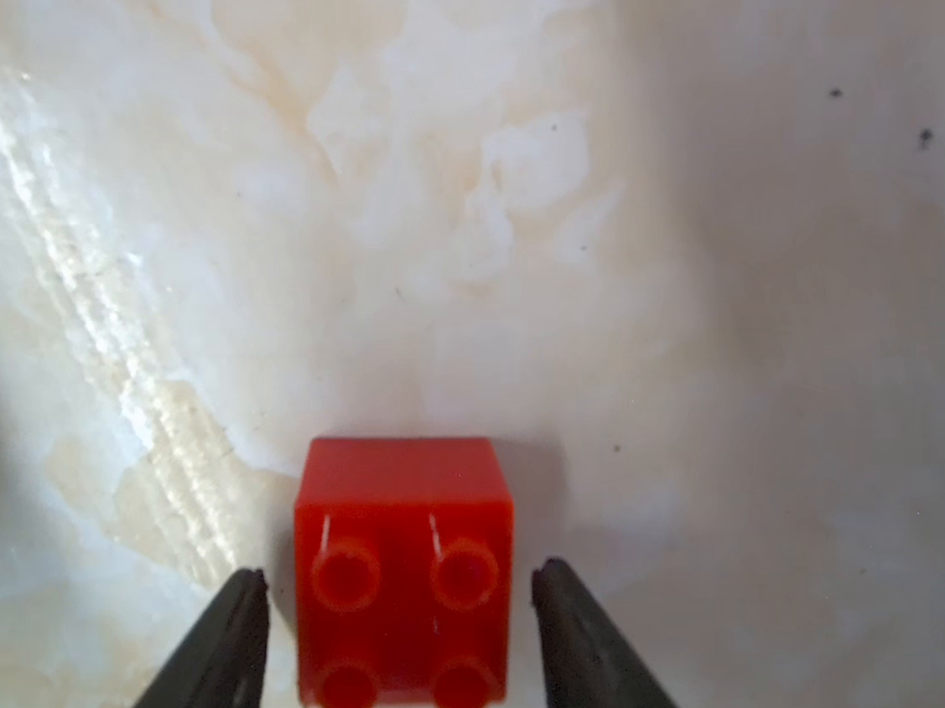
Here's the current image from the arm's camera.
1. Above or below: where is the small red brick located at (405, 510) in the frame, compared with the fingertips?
above
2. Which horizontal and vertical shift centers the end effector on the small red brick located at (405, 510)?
0.0 cm to the left / 2.5 cm up
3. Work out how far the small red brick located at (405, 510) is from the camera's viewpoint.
8.1 cm
